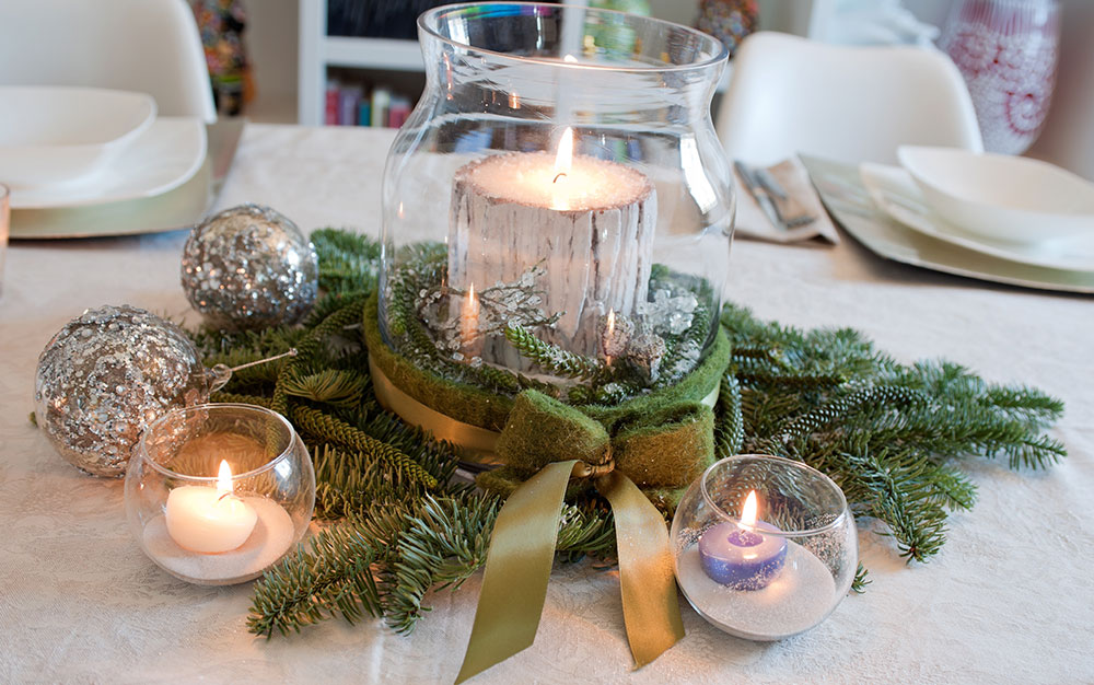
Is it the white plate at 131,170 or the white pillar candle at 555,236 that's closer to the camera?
The white pillar candle
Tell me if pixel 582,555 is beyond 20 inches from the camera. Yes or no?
Yes
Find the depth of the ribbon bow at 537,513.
About 29.1 inches
